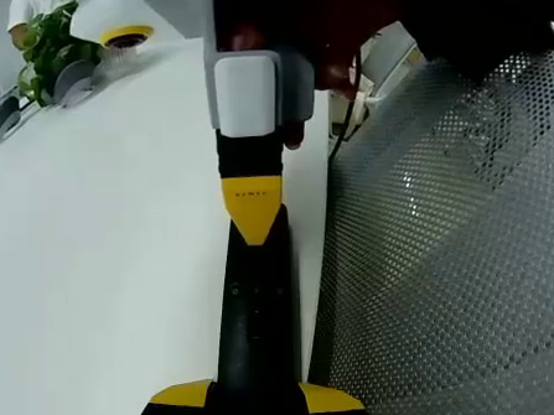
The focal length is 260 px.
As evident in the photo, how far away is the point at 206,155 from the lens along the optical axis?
22.7 centimetres

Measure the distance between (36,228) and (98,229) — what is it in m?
0.083

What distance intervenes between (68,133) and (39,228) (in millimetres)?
194

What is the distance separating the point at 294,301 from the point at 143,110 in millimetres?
309

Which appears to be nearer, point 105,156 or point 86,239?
point 86,239

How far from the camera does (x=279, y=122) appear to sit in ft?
0.303

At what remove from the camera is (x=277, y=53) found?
7.8 cm

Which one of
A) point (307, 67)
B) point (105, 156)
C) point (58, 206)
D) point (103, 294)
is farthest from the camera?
point (105, 156)

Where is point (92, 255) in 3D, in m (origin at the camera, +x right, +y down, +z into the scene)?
(-0.131, 0.029, 0.150)

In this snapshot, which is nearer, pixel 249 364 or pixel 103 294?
pixel 249 364

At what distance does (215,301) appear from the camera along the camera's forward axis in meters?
0.137

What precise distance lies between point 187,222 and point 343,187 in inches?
4.71

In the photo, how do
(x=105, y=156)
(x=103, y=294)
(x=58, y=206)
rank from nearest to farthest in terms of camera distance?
(x=103, y=294), (x=58, y=206), (x=105, y=156)

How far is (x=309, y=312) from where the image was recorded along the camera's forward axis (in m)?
0.137

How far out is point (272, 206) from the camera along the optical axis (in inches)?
4.61

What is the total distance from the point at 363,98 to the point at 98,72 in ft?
2.588

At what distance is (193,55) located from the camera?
19.92 inches

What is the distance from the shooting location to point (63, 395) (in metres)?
0.083

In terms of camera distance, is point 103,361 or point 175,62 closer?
point 103,361

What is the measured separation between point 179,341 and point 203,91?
32.9 centimetres

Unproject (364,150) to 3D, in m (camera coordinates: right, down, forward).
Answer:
(0.067, -0.045, 0.190)

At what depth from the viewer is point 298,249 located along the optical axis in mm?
165

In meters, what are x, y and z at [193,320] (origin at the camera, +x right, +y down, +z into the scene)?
(-0.045, 0.061, 0.128)
